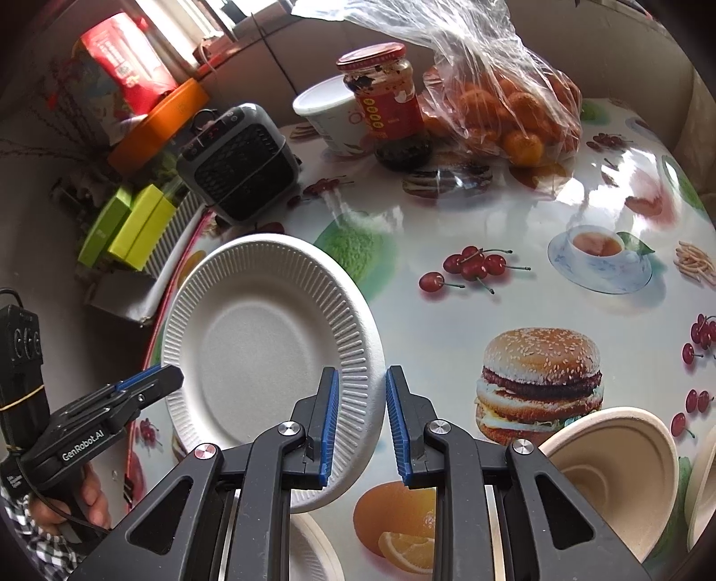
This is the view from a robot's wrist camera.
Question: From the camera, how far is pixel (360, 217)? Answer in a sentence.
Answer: Pixel (360, 217) is at a depth of 26.0 centimeters.

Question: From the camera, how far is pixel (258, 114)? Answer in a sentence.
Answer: Pixel (258, 114) is at a depth of 22.8 centimeters.

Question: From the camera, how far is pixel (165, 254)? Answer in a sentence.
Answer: Pixel (165, 254) is at a depth of 40.3 centimeters.

